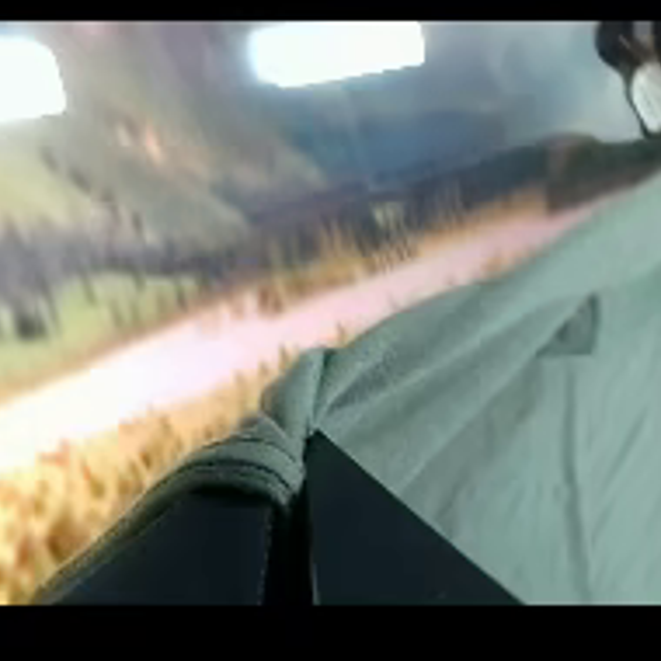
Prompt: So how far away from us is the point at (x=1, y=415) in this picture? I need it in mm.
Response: approximately 252 mm

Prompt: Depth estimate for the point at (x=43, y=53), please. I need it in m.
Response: approximately 0.249 m

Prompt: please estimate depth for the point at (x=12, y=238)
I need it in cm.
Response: approximately 25.0 cm

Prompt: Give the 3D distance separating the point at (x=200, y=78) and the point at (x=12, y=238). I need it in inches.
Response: approximately 3.4 in

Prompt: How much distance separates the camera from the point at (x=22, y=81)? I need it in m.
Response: approximately 0.245 m

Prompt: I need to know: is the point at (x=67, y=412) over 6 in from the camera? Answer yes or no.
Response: yes

